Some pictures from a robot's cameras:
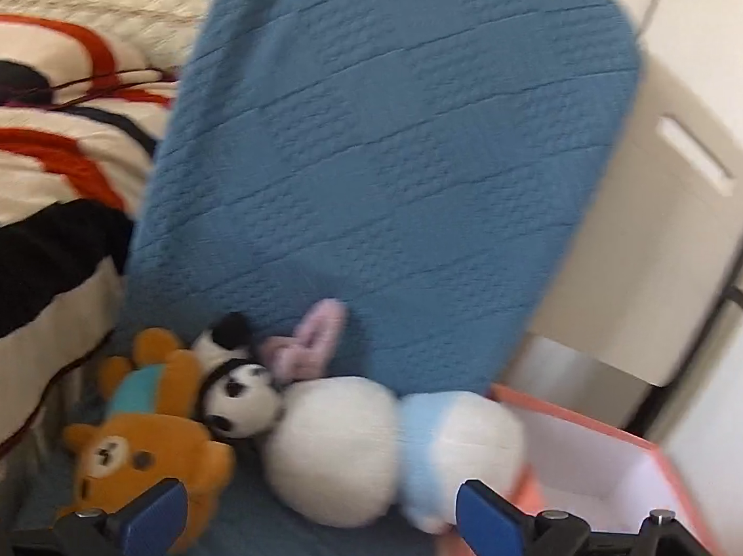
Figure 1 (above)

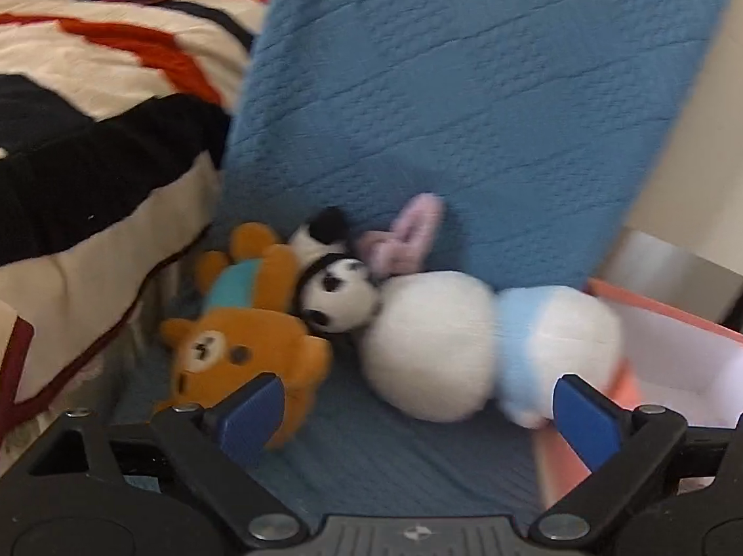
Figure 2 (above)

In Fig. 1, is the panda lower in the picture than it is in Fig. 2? yes
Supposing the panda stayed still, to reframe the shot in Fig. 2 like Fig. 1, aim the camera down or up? up
